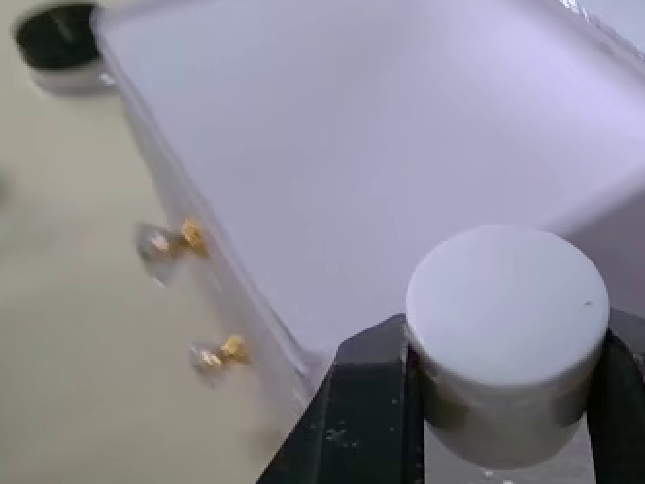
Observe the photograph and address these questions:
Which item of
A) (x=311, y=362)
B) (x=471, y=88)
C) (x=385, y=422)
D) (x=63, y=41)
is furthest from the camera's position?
(x=63, y=41)

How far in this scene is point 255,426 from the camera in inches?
11.19

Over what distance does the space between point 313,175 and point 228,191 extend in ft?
0.072

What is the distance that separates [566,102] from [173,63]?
118 millimetres

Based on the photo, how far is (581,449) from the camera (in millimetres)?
96

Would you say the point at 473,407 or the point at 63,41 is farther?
the point at 63,41

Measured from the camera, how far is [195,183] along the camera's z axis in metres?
0.204

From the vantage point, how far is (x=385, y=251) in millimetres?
178

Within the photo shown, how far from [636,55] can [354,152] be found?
0.284 feet

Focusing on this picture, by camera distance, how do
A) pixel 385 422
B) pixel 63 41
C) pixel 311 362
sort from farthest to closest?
pixel 63 41
pixel 311 362
pixel 385 422

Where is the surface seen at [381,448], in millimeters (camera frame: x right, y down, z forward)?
(5, 18, 67)

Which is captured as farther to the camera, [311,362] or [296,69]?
[296,69]

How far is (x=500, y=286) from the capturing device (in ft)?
0.287

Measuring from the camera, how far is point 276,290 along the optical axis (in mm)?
176

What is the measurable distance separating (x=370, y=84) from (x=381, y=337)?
0.486 ft

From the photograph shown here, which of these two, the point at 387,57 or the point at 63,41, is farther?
the point at 63,41

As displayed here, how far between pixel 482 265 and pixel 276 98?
0.143 metres

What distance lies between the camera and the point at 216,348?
27.9 cm

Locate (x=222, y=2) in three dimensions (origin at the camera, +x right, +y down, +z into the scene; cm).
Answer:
(-3.2, -7.9, 26.1)

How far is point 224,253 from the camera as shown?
0.641 feet

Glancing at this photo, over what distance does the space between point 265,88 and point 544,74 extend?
0.082 metres

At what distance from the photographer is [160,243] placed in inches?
9.68

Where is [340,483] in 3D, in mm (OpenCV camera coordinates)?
(2, 20, 64)
